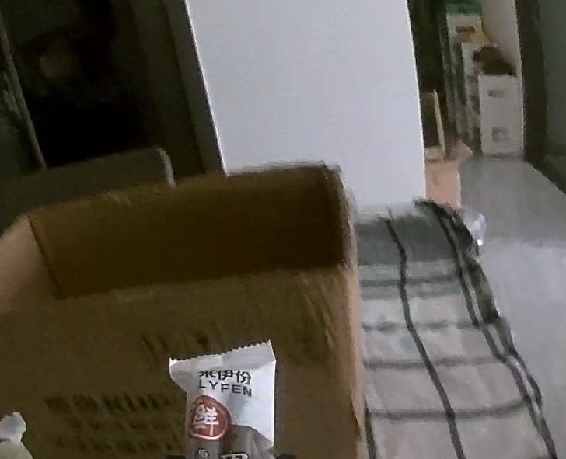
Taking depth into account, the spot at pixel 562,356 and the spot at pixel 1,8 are 2.20 m apart.
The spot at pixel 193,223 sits 0.33 m from the camera.
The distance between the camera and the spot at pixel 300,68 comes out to 1.29 m.
